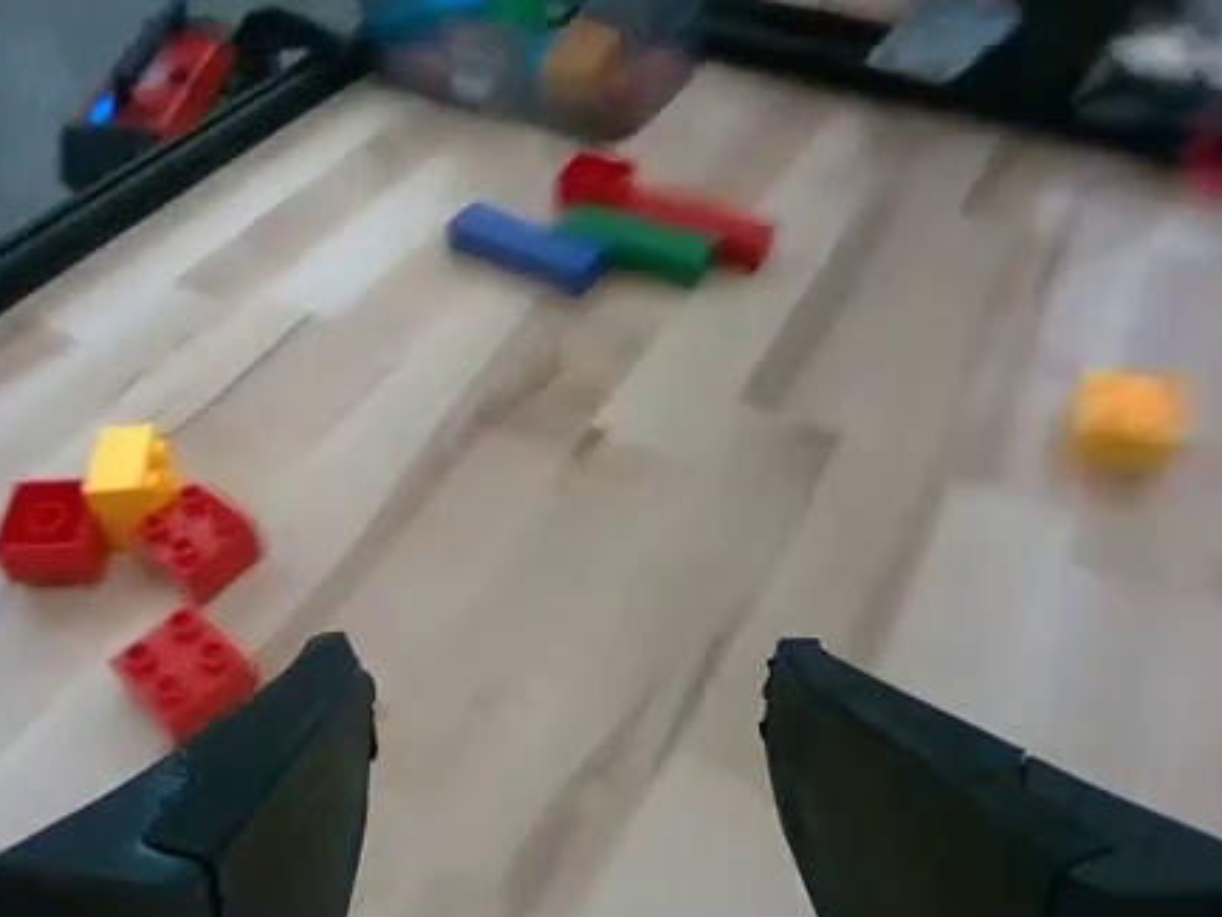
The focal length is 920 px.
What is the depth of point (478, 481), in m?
0.350
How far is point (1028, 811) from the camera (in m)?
0.065
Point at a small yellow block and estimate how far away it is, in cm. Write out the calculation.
Location: (131, 481)
Opposite edges: (93, 513), (160, 437)
Apparent size = √((160 - 93)² + (513 - 437)²) = 101 px
Actual size ≈ 3.5 cm
Depth = focal length × actual size / apparent size = 920 × 3.5 / 101 = 31.9 cm
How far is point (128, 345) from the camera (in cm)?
41.0
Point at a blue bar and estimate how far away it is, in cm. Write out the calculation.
Location: (495, 238)
Opposite edges: (453, 218), (603, 276)
Apparent size = √((603 - 453)² + (276 - 218)²) = 161 px
Actual size ≈ 7.9 cm
Depth = focal length × actual size / apparent size = 920 × 7.9 / 161 = 45.1 cm
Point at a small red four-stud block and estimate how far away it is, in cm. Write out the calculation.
Location: (187, 675)
Opposite edges: (145, 704), (230, 643)
Apparent size = √((230 - 145)² + (704 - 643)²) = 105 px
Actual size ≈ 3.0 cm
Depth = focal length × actual size / apparent size = 920 × 3.0 / 105 = 26.3 cm
